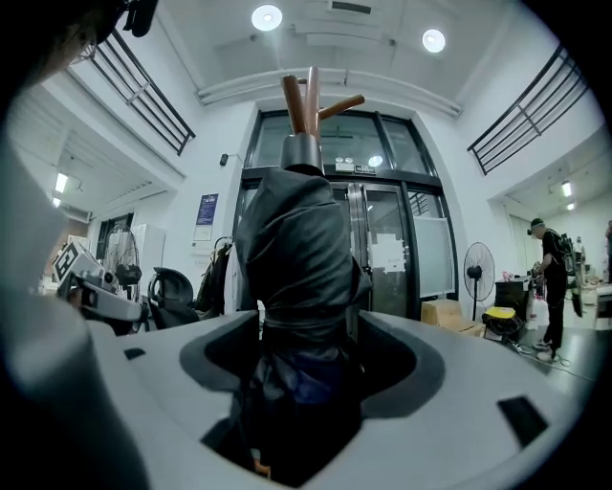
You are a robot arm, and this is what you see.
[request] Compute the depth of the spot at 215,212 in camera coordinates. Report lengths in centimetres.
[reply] It's roughly 165.0 cm from the lens.
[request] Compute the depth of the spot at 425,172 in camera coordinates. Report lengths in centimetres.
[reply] It's roughly 215.3 cm from the lens.
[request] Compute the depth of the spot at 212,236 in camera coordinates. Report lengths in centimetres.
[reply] It's roughly 159.3 cm from the lens.
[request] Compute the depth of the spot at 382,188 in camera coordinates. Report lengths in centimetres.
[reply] It's roughly 196.7 cm from the lens.
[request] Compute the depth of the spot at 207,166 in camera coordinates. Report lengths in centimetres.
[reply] It's roughly 181.3 cm from the lens.
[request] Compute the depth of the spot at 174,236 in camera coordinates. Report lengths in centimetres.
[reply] It's roughly 163.4 cm from the lens.
